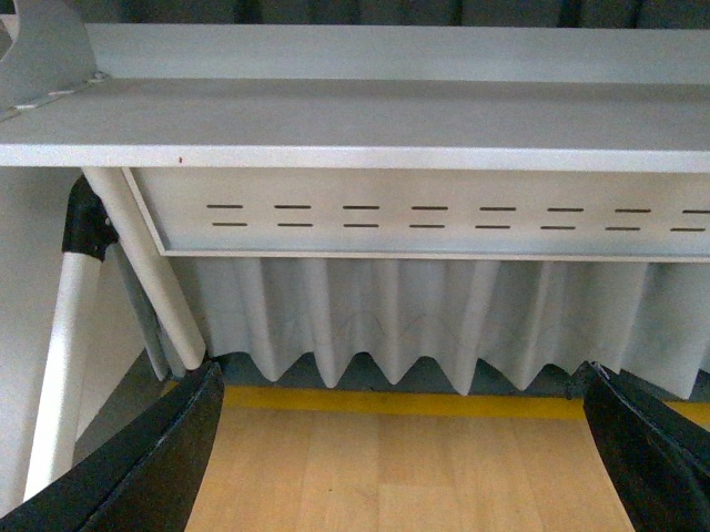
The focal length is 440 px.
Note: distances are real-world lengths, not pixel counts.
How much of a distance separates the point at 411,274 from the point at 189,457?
0.652 metres

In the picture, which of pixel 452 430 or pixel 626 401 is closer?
pixel 626 401

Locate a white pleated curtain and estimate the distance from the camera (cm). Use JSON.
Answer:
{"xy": [422, 317], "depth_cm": 76.3}

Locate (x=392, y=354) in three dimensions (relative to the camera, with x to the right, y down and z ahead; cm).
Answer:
(6.6, 14.4, 77.8)

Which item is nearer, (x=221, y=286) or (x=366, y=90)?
(x=366, y=90)

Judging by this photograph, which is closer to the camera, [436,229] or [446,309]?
[436,229]

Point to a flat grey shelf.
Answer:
(366,123)

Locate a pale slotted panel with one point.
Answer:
(444,187)

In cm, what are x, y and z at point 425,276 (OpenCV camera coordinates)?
(11.5, 0.7, 72.2)

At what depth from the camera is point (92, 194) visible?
1.632 ft

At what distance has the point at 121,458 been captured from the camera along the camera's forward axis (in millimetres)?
69

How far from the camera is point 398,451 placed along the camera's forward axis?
0.734 metres

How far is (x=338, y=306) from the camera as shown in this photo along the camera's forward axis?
0.742 m

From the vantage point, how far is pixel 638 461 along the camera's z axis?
0.080 m

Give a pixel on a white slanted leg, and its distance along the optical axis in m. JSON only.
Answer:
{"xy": [150, 277], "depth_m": 0.598}

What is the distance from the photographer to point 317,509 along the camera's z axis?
0.657 meters

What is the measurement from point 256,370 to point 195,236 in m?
0.350

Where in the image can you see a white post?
[61, 366]

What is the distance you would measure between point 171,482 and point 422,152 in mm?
316

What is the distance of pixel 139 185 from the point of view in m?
0.510

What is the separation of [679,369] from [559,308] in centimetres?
18.9

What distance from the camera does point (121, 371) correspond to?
2.222 feet
